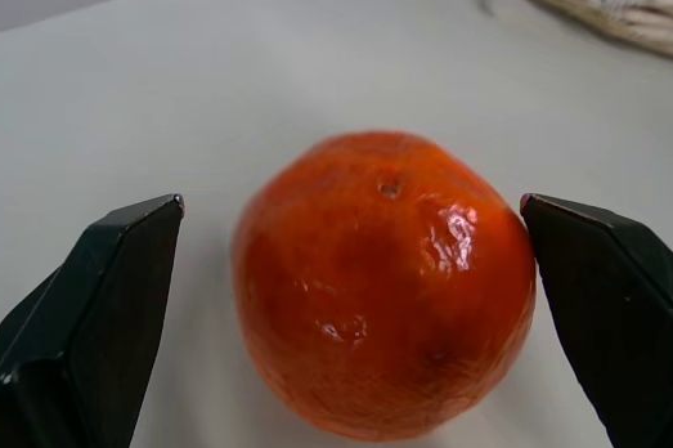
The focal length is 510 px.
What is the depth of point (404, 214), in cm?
9.0
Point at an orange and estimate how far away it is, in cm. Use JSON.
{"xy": [385, 281], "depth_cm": 8.8}
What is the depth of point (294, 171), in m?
0.109
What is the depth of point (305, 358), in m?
0.093
